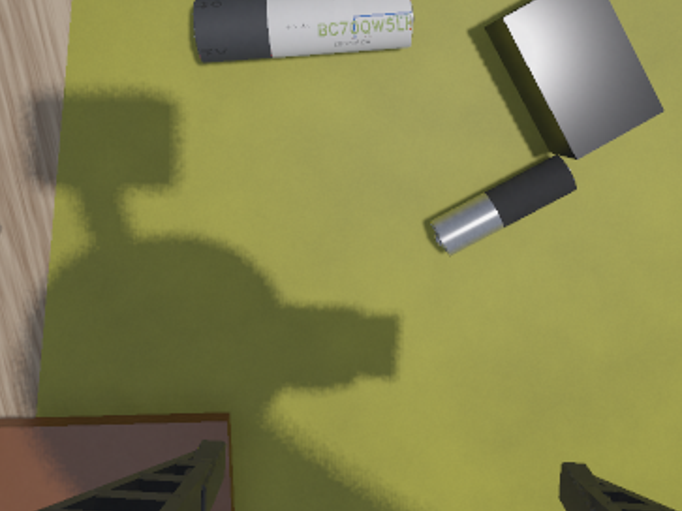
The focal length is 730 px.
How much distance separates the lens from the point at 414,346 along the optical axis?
275 millimetres

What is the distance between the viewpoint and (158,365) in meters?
0.275

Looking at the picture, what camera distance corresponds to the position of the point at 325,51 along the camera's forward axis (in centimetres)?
23.9

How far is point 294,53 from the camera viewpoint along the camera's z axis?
0.781 feet

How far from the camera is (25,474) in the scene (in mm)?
275

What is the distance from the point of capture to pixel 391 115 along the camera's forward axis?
0.257 m

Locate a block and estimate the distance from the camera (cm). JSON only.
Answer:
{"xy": [573, 66], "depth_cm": 22.6}

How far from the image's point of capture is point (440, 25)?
25.1cm

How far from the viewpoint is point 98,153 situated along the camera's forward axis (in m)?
0.258

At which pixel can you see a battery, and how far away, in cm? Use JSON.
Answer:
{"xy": [504, 205], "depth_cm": 25.0}
